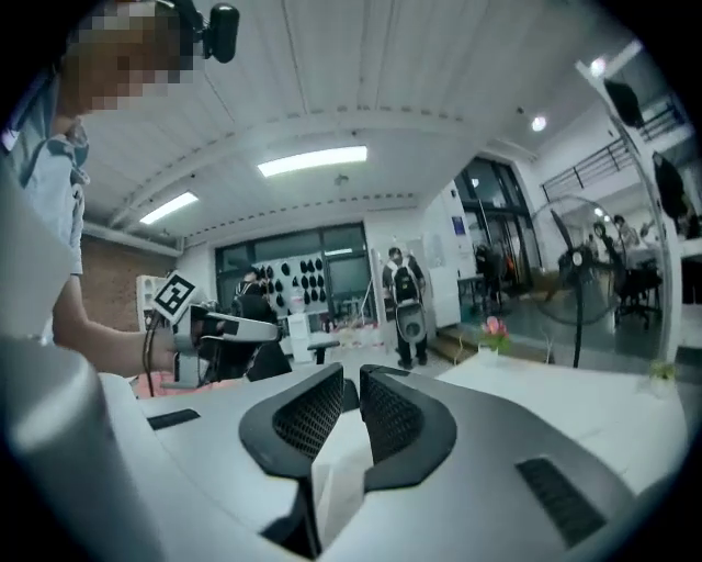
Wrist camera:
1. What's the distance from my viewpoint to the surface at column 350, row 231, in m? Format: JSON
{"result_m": 3.54}
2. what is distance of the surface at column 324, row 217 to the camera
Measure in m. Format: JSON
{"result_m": 3.11}
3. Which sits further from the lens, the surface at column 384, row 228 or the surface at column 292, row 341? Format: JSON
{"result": "surface at column 384, row 228"}
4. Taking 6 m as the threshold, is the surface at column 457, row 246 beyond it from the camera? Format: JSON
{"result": false}
